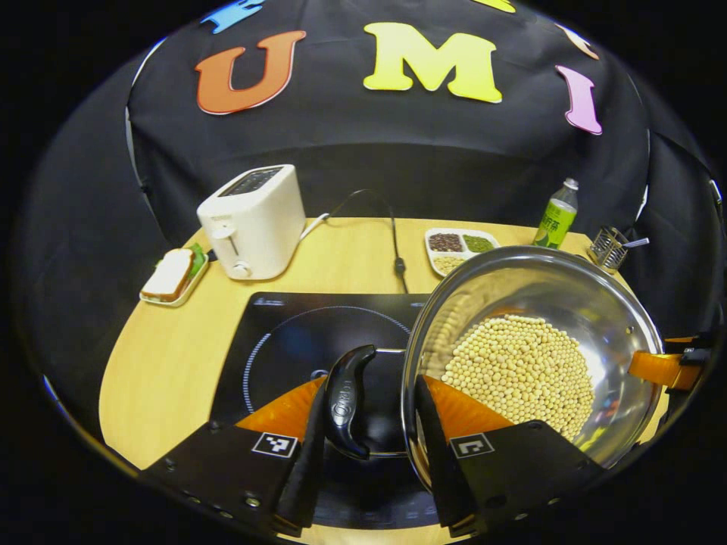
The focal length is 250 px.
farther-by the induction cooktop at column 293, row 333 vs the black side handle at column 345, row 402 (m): 0.15
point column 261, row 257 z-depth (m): 0.36
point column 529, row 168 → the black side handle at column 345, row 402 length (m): 0.72
